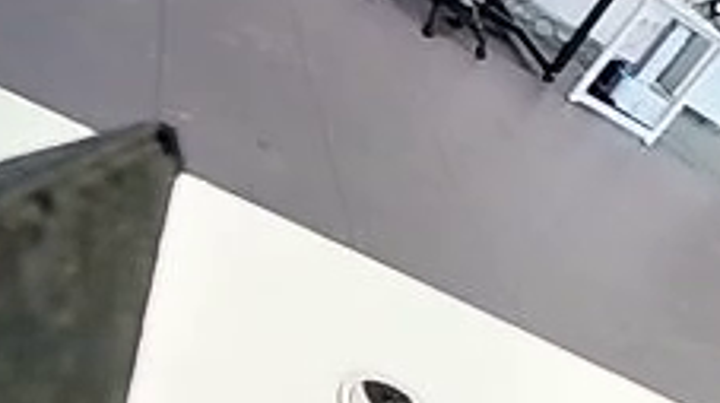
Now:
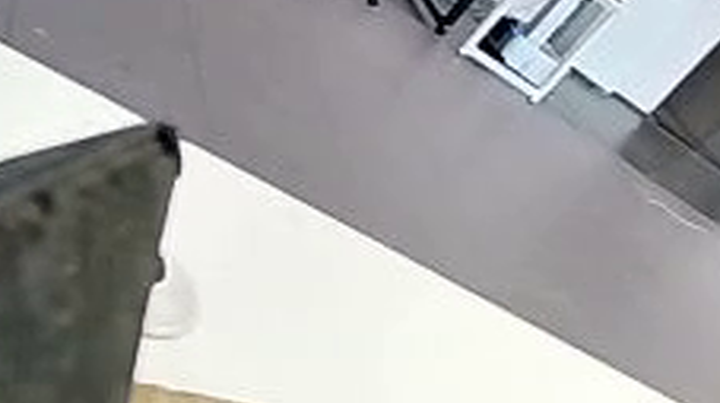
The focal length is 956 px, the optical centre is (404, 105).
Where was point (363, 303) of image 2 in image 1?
out of view
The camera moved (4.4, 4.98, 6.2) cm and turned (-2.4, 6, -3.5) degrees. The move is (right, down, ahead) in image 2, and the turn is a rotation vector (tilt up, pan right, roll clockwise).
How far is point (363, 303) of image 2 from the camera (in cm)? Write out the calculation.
Match in image 1: out of view, so can't triangulate
Depth ≈ 53.1 cm
